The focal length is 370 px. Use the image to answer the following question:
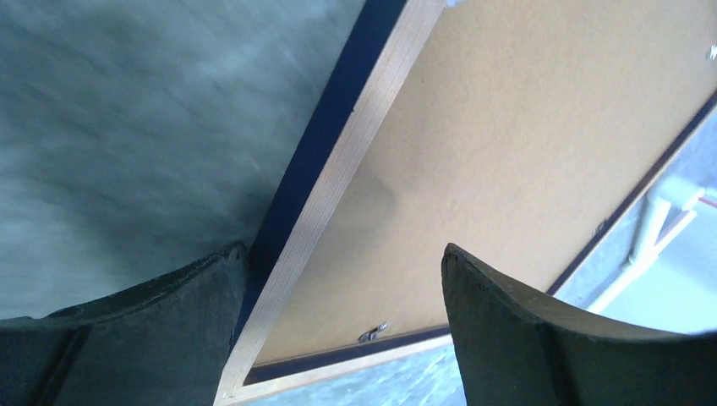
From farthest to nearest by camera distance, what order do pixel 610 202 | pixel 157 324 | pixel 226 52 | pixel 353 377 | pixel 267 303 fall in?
1. pixel 610 202
2. pixel 353 377
3. pixel 267 303
4. pixel 226 52
5. pixel 157 324

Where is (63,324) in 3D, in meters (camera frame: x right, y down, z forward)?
(-0.052, 0.021, 0.063)

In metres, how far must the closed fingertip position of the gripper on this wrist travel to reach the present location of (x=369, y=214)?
0.028

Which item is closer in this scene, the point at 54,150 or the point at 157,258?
the point at 54,150

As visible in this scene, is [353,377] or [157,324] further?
[353,377]

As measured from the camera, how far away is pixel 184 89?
0.105 metres

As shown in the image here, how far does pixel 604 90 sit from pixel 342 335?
0.235m

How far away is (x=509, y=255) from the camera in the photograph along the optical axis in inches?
12.13

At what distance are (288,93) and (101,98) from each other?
53 mm

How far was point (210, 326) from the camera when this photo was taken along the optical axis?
0.113 m

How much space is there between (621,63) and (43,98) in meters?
0.297

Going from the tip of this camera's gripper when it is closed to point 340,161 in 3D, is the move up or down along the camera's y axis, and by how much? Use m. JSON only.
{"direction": "up", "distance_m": 0.033}

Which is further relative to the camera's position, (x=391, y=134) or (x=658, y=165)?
(x=658, y=165)

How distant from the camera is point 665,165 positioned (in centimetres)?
41.6

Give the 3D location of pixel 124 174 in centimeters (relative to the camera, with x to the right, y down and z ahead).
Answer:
(-7.0, -0.9, 10.9)

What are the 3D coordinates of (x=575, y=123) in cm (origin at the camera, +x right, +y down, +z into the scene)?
(14.6, -5.5, 24.3)

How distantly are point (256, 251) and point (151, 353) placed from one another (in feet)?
0.231

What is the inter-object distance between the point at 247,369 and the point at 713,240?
1059mm

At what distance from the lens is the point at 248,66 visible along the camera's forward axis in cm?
11.1

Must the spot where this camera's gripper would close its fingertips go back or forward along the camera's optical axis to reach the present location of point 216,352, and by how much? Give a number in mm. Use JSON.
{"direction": "back", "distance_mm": 31}

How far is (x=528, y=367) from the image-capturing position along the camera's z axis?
72 mm

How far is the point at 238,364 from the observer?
0.165 meters

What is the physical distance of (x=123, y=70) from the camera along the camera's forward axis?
94 mm

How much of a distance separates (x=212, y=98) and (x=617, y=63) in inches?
9.85

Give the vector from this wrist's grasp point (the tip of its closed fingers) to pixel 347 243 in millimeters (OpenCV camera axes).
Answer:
(1, 1, 25)

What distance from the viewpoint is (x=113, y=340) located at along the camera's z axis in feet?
0.226

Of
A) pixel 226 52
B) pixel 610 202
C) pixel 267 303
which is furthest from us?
pixel 610 202
